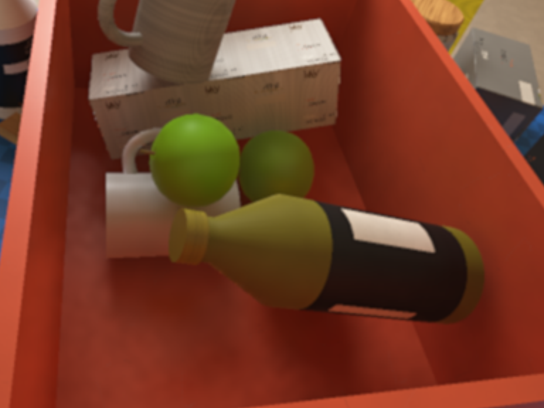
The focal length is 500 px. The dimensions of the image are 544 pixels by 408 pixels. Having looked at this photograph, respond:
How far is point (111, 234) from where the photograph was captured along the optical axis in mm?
360

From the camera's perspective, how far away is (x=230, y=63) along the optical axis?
412 millimetres

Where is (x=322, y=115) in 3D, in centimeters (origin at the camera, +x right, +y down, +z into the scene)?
(4.4, -8.0, 45.2)

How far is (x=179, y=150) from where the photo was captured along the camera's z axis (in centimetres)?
32.4

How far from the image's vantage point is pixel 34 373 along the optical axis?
0.771 feet

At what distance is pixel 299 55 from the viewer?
16.31 inches

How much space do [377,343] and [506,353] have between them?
0.333ft

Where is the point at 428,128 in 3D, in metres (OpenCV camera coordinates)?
(0.121, -0.060, 0.405)

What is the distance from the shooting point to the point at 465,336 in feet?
1.24

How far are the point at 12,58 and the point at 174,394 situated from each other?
0.31m

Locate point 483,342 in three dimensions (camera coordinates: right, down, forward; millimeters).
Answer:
(140, 91, 360)

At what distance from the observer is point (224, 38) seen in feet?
1.43

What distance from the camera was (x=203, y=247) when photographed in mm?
271

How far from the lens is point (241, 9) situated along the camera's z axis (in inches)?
18.95
